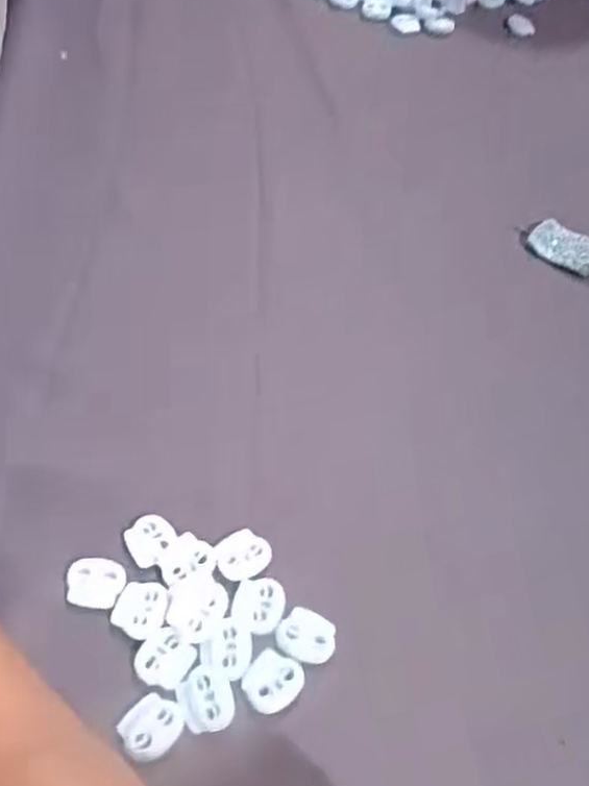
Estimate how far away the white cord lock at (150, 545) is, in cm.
32.1
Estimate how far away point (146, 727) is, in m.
0.274
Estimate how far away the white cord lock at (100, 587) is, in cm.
30.7
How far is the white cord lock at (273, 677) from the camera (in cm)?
29.1
